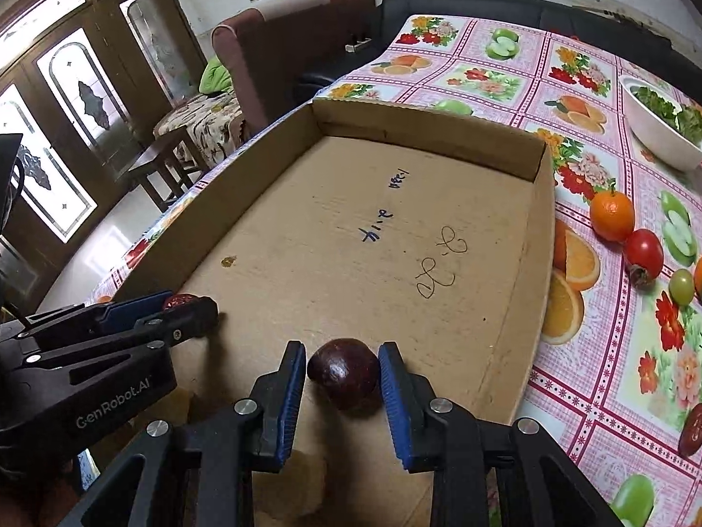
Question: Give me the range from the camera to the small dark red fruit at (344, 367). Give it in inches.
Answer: 4.2 inches

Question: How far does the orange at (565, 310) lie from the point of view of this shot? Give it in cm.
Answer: 12.5 centimetres

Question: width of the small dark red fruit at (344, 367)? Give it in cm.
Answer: 2.7 centimetres

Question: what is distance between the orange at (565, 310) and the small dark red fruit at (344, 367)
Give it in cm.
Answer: 12.2 centimetres

